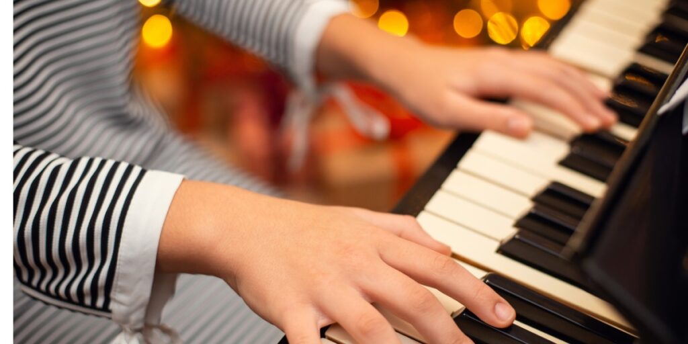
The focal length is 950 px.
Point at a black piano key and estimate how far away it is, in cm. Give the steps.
Position in the image: (543, 257)
Edge pixels: (509, 238), (592, 288)
Size in pixels = √((592 − 509)² + (288 − 238)²) = 97 px
True size ≈ 5.6 cm
Depth = focal length × true size / size in pixels = 950 × 5.6 / 97 = 54.8 cm
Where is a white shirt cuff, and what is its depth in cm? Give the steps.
Position in the image: (144, 254)
Edge pixels: (132, 330), (156, 170)
Size in pixels = √((156 − 132)² + (330 − 170)²) = 162 px
True size ≈ 9.0 cm
Depth = focal length × true size / size in pixels = 950 × 9.0 / 162 = 52.8 cm
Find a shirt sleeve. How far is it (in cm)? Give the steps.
Position in the image: (89, 233)
Edge pixels: (15, 144), (148, 318)
Size in pixels = √((148 − 15)² + (318 − 144)²) = 219 px
True size ≈ 12.2 cm
Depth = focal length × true size / size in pixels = 950 × 12.2 / 219 = 52.9 cm
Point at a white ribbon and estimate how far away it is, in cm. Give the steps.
Position in the image: (307, 111)
Edge pixels: (282, 125), (378, 111)
Size in pixels = √((378 − 282)² + (125 − 111)²) = 97 px
True size ≈ 8.8 cm
Depth = focal length × true size / size in pixels = 950 × 8.8 / 97 = 86.2 cm
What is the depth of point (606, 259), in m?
0.441
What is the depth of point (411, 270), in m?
0.510
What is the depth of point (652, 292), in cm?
43.5
